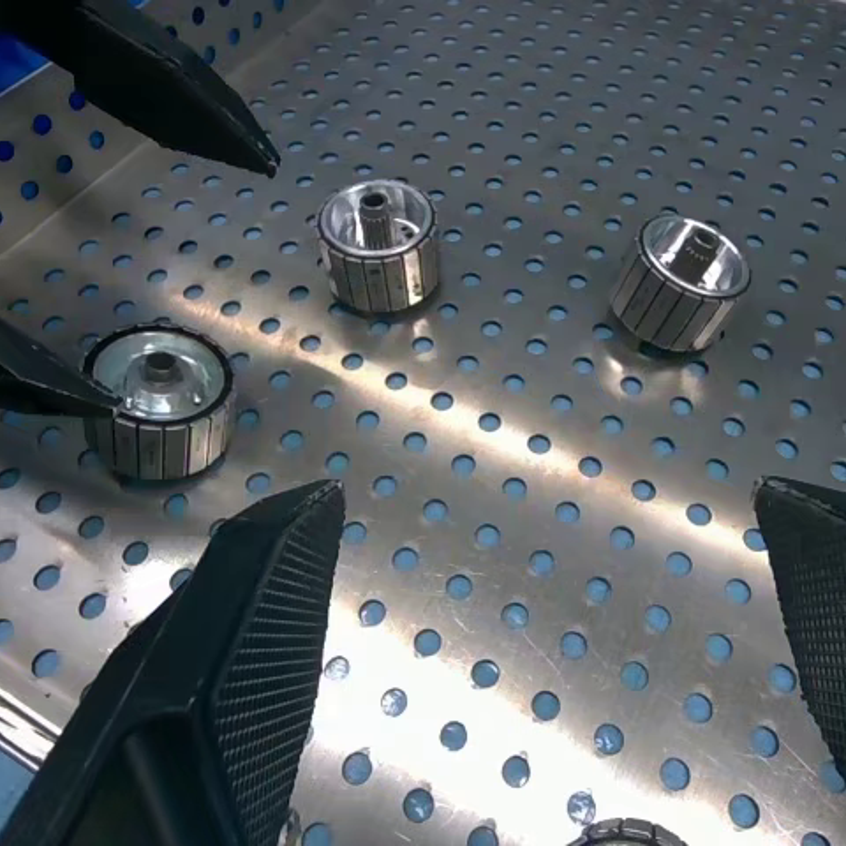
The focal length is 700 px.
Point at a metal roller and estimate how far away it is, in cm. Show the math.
Location: (684, 277)
Opposite edges: (648, 342), (710, 227)
Apparent size = sqrt((710 - 648)^2 + (342 - 227)^2) = 131 px
Physical size ≈ 3.8 cm
Depth = focal length * physical size / apparent size = 700 * 3.8 / 131 = 20.3 cm
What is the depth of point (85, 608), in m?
0.17
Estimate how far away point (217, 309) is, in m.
0.22
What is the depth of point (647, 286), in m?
0.20
